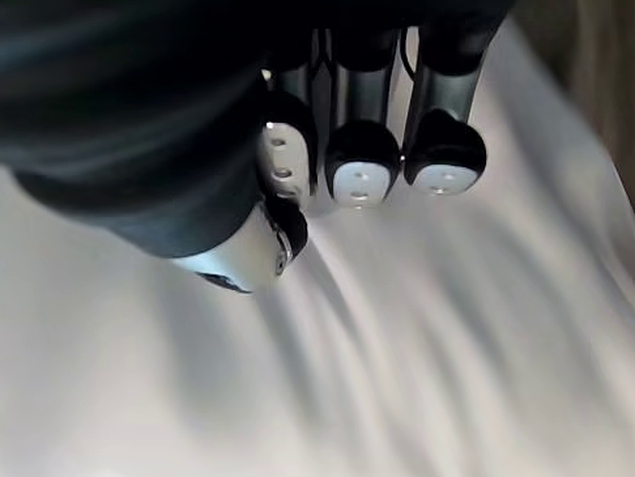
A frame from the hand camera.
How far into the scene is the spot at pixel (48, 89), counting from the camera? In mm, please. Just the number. 47
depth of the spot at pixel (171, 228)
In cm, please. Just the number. 7.2
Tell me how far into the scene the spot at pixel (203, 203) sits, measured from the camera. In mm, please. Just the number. 70
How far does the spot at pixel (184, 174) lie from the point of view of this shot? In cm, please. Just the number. 6.3
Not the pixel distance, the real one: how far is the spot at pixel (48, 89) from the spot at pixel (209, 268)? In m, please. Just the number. 0.052
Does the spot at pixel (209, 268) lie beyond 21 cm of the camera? no
